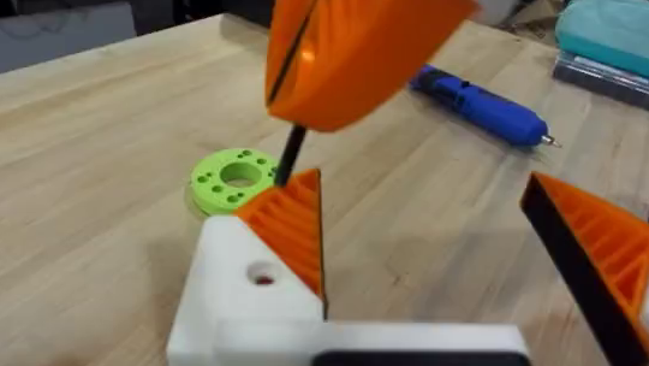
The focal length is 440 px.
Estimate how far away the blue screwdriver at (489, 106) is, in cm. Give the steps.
True size ≈ 4.1 cm
Edges: (480, 126), (495, 95)
Size in the image = √((495 - 480)² + (126 - 95)²) = 34 px
Distance = focal length · true size / size in the image = 440 · 4.1 / 34 = 53.1 cm
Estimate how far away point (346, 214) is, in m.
0.41
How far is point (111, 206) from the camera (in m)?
0.38
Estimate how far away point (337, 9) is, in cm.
9.8
